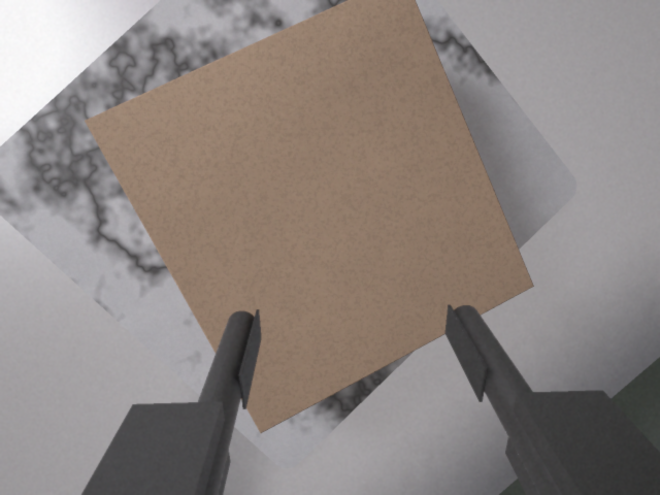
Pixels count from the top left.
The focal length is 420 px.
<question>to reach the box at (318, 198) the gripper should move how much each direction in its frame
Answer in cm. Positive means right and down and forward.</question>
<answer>(-1.2, -1.8, 9.0)</answer>
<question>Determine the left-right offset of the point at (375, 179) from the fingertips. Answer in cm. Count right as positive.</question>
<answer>1.9</answer>
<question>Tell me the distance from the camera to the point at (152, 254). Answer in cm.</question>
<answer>27.7</answer>
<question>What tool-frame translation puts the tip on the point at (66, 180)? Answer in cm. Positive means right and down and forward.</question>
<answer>(-17.0, -1.5, 14.6)</answer>
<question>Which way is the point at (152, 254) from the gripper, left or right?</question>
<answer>left</answer>
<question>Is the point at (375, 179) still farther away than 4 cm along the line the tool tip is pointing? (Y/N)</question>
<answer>Y</answer>
